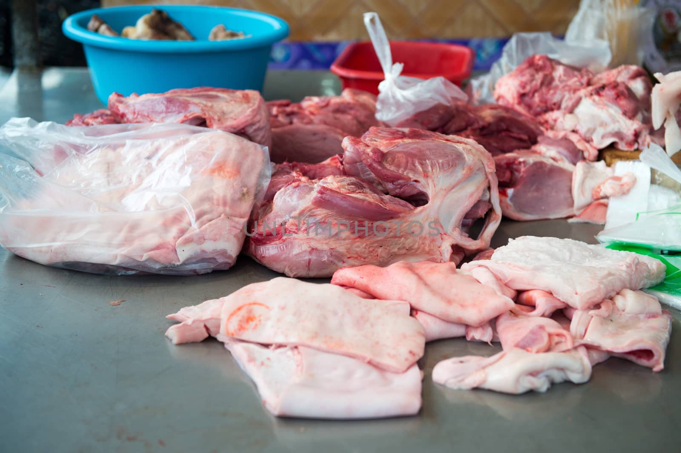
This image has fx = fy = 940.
**Determine the distance from the raw pork meat seen at column 383, row 203 to the white plastic bag with knot seen at column 405, row 87. Tell me briefly.**
Straight line: 0.36 m.

**Report the longest visible dimension of the raw pork meat seen at column 383, row 203. Answer in a sentence.**
It measures roughly 0.34 m.

**The length of the pile of pork skin is what? Tell me briefly.**
About 0.58 m, I think.

